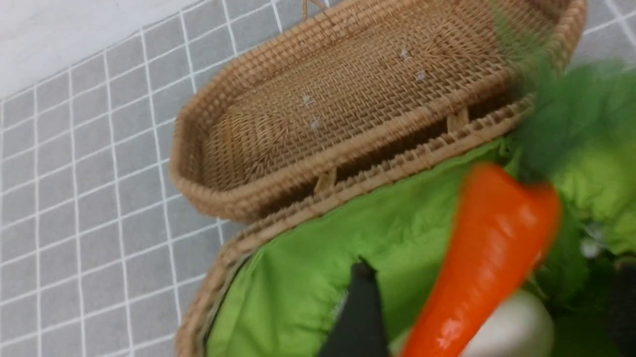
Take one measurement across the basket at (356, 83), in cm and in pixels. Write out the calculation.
Physical span ≈ 25.4 cm
Opposite edges: (170, 170), (492, 22)
Apparent span = √((492 - 170)² + (170 - 22)²) = 354 px
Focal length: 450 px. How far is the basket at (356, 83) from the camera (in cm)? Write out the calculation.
Distance = focal length · physical span / apparent span = 450 · 25.4 / 354 = 32.3 cm
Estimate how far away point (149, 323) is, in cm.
38.0
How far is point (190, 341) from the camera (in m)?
0.224
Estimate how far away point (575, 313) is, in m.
0.253
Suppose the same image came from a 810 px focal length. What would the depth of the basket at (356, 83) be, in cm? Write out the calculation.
Distance = focal length · physical span / apparent span = 810 · 25.4 / 354 = 58.1 cm
